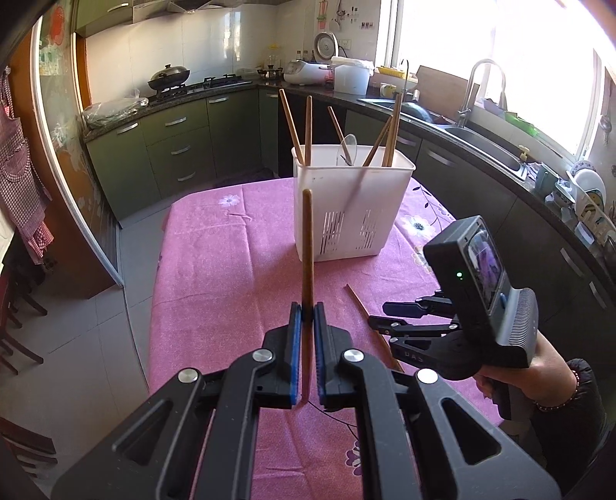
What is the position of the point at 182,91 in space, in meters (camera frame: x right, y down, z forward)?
(-0.898, -1.170, 1.260)

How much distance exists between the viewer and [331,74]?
119.8 centimetres

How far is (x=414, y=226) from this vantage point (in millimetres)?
422

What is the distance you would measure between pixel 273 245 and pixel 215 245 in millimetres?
96

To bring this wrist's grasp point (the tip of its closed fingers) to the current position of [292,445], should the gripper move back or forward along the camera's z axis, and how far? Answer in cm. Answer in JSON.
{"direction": "forward", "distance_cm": 5.0}

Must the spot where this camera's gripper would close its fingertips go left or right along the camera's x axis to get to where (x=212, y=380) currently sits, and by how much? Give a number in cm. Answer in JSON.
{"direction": "left", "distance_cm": 3.3}

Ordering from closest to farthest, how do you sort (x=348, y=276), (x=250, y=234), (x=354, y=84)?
1. (x=348, y=276)
2. (x=250, y=234)
3. (x=354, y=84)

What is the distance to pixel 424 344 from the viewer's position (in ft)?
0.560

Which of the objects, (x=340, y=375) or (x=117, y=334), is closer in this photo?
(x=340, y=375)

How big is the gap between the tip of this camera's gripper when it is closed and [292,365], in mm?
53

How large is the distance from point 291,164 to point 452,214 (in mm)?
1114

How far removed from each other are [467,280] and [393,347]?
9.2cm

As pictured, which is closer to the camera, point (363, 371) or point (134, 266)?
point (363, 371)

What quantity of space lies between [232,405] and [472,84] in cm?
131.5

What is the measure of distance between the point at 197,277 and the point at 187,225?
0.130 meters

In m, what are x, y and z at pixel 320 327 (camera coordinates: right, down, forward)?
(0.006, 0.032, 0.099)

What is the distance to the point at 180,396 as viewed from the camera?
5.6 cm

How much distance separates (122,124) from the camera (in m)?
0.977

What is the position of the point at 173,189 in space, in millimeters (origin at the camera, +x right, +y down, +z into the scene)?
(-994, -468, 1539)

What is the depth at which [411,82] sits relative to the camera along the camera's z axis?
3.389 ft

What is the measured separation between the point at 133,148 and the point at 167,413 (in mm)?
1691

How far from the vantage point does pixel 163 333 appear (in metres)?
0.254

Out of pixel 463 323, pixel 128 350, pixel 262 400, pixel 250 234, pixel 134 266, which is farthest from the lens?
pixel 134 266

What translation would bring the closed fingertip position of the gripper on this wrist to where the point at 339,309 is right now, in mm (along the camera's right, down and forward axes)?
(44, 40, 167)

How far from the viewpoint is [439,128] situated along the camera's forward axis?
0.721 metres

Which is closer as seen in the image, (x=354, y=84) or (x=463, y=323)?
(x=463, y=323)

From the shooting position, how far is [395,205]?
290 millimetres
